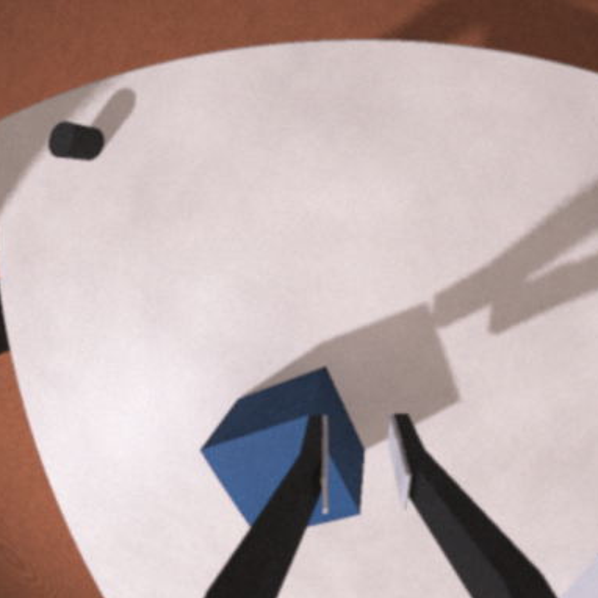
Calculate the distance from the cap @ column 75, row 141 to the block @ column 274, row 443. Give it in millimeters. 183 mm
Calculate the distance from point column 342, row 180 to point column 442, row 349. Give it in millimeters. 97 mm
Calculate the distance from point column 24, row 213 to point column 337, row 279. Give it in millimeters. 214 mm
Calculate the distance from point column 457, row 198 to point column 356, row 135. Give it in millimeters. 57 mm
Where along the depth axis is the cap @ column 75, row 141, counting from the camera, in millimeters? 180 mm
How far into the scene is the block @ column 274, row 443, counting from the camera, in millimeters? 157 mm
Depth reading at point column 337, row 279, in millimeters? 195 mm
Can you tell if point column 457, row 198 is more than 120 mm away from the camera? Yes
